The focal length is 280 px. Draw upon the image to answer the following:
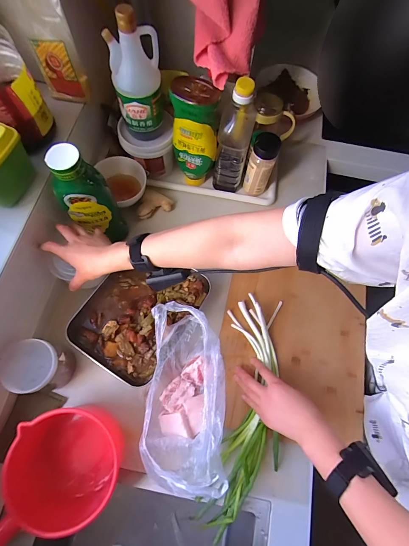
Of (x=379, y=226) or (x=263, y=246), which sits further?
(x=263, y=246)

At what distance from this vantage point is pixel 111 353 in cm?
53.8

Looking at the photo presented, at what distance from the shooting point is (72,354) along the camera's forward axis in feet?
1.825

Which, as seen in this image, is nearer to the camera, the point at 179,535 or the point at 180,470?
the point at 180,470

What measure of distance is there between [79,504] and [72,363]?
0.228m

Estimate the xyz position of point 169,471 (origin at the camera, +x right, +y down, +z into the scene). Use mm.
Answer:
(-53, 302, 424)

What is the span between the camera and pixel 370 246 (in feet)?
0.763

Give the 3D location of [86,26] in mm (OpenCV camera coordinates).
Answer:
(-237, -493, 559)

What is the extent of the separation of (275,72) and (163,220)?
24.63 inches

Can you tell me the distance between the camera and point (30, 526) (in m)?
0.404

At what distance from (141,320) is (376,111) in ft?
3.038

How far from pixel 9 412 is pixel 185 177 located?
2.032ft

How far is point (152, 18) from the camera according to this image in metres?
0.584

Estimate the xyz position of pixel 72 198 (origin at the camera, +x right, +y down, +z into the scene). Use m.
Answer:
(-0.230, -0.129, 0.487)

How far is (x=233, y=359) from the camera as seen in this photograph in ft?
1.839

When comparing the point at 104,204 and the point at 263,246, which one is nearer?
the point at 263,246

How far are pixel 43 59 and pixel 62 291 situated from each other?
436 mm

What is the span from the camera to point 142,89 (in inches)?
20.56

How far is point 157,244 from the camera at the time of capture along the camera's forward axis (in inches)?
15.28

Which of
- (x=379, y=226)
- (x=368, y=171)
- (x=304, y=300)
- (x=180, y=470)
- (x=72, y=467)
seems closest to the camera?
(x=379, y=226)

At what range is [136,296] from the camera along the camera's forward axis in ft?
1.942

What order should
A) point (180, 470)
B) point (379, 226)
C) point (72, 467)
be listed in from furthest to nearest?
point (72, 467)
point (180, 470)
point (379, 226)

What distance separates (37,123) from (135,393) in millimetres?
522
